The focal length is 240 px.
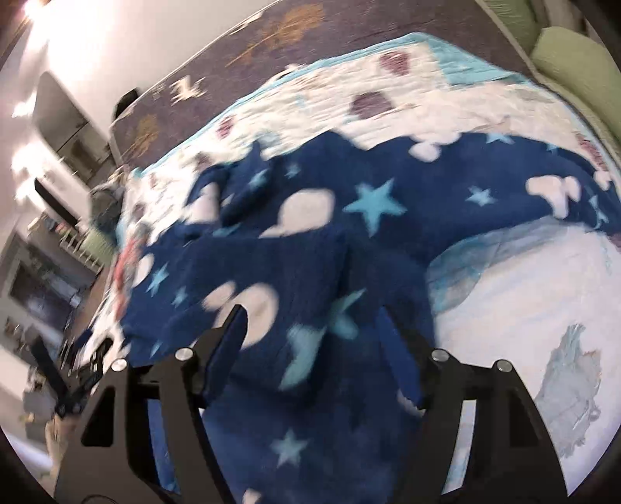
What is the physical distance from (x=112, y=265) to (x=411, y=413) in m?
1.480

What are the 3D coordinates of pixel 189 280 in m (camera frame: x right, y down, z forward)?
(-0.134, 0.038, 0.239)

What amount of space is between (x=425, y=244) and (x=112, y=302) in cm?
116.2

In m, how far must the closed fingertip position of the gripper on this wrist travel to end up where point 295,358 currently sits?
0.036

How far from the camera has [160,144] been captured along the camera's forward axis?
973 mm

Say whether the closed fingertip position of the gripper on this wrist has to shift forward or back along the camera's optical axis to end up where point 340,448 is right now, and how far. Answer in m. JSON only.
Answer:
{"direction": "back", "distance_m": 0.028}

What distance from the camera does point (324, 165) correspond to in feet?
0.800

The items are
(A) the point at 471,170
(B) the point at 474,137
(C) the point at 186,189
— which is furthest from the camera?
(C) the point at 186,189

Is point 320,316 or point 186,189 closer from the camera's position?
point 320,316

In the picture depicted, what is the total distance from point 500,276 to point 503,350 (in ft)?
0.183

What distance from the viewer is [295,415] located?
12.6 centimetres

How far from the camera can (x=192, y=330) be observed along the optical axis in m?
0.192

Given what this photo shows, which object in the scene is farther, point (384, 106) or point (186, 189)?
point (186, 189)

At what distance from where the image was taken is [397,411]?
0.101 meters

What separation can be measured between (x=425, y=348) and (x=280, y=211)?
0.210 metres

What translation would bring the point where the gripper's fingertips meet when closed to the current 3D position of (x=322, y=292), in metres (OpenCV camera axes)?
(0.007, -0.005, 0.032)

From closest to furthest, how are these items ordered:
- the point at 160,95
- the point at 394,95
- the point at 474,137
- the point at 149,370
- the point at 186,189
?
the point at 149,370 → the point at 474,137 → the point at 394,95 → the point at 186,189 → the point at 160,95

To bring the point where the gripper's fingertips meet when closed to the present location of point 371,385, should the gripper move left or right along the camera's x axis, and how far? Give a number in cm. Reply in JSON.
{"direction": "right", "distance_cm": 3.4}

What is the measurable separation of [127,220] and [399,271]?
1287 millimetres

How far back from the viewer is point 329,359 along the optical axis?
0.456 feet

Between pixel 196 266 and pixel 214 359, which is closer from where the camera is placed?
pixel 214 359

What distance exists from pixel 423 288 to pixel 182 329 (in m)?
0.210

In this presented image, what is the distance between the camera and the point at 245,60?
0.726 metres

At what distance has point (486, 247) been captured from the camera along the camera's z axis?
150 millimetres

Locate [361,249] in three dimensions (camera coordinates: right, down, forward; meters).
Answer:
(0.038, 0.002, 0.174)

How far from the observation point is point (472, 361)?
0.112 metres

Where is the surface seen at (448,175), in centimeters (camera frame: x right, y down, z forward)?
(12.4, -6.3, 18.2)
